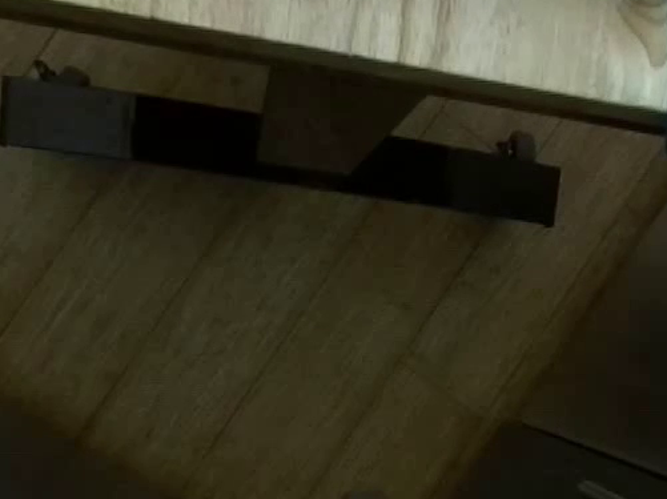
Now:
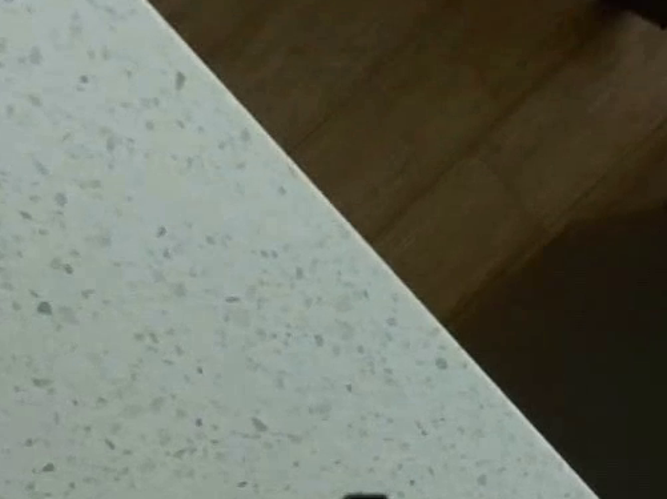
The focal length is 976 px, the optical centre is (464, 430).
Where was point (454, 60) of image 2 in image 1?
[363, 290]
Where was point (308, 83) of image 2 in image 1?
[235, 346]
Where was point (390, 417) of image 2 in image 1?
out of view
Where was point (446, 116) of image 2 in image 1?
[368, 341]
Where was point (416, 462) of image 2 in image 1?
out of view
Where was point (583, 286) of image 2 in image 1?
out of view
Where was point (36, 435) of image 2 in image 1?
out of view
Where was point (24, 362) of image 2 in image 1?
out of view
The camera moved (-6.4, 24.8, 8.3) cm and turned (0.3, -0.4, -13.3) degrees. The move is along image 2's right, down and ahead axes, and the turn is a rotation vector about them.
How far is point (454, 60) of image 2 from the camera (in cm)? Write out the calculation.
In image 1: (363, 290)
Lens distortion: small
With the camera's turn undone = (363, 290) rotated by (-0.3, 0.4, 13.3) degrees = (404, 277)
Disparity in y = 277 − 60 = 217 px
Pixels from centre = 277 − 430 = -153 px
Depth = (focal length × move down − pixels from centre × move ahead) ÷ disparity = (976 × 24.8 − (-153) × 8.3) ÷ 217 = (24204.8 − (-1269.9)) ÷ 217 = 25474.7 ÷ 217 = 117.4 cm
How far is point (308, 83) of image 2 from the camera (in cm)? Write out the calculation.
In image 1: (235, 346)
Lens distortion: small
With the camera's turn undone = (235, 346) rotated by (-0.3, 0.4, 13.3) degrees = (267, 302)
Disparity in y = 302 − 83 = 219 px
Pixels from centre = 302 − 430 = -128 px
Depth = (focal length × move down − pixels from centre × move ahead) ÷ disparity = (976 × 24.8 − (-128) × 8.3) ÷ 219 = (24204.8 − (-1062.4)) ÷ 219 = 25267.2 ÷ 219 = 115.4 cm
